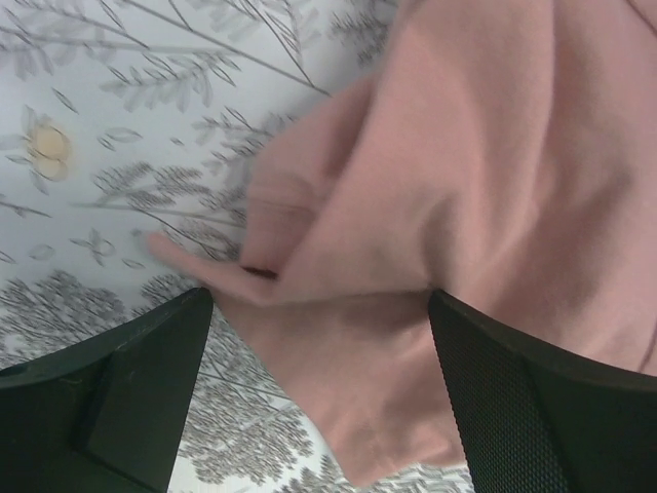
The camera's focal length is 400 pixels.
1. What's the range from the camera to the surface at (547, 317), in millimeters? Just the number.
157
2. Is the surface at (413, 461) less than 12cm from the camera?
No
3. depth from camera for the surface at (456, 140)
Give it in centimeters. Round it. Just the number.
13
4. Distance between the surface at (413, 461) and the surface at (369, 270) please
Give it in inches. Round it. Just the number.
4
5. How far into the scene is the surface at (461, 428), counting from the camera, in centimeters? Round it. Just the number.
12
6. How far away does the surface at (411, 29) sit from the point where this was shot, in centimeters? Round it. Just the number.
12
